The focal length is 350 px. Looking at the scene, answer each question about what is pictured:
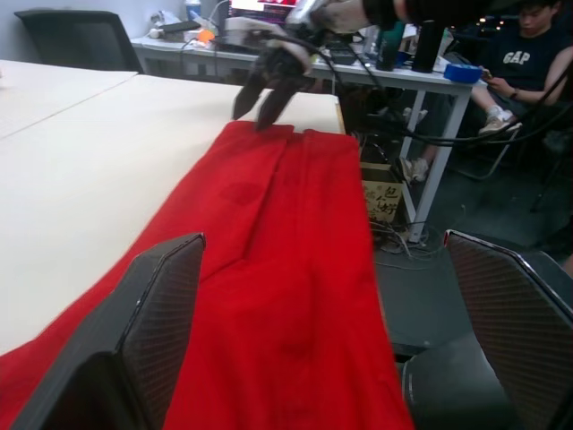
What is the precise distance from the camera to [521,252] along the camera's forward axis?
0.077m

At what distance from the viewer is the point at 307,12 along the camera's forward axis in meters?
0.423

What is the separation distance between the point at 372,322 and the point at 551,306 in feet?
0.486

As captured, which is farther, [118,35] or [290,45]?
[118,35]

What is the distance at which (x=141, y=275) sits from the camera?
0.226 ft

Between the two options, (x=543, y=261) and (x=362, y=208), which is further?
(x=362, y=208)

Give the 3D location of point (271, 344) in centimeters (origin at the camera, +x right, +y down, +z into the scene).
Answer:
(-0.8, 6.7, 18.2)

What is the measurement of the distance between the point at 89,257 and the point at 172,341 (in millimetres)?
202

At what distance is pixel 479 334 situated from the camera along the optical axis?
85mm

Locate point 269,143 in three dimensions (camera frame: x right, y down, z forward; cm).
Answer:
(-2.1, -8.4, 41.8)

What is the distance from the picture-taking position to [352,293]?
0.728ft

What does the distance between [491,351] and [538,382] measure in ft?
0.045

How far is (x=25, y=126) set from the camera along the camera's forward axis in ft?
1.454

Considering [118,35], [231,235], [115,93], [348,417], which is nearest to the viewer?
[348,417]

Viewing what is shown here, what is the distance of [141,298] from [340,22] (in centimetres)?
44.0

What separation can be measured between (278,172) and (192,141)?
14.0 cm

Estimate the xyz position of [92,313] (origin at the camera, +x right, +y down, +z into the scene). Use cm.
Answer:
(-3.4, 1.7, 6.1)

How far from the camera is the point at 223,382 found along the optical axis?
162 mm

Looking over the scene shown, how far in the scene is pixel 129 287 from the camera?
0.066 metres

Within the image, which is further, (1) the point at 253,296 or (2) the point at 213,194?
(2) the point at 213,194

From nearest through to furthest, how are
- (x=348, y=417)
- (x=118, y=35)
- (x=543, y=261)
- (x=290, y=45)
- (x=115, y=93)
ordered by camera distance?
1. (x=543, y=261)
2. (x=348, y=417)
3. (x=290, y=45)
4. (x=115, y=93)
5. (x=118, y=35)

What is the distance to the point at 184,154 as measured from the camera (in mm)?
400

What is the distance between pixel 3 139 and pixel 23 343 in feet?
1.102
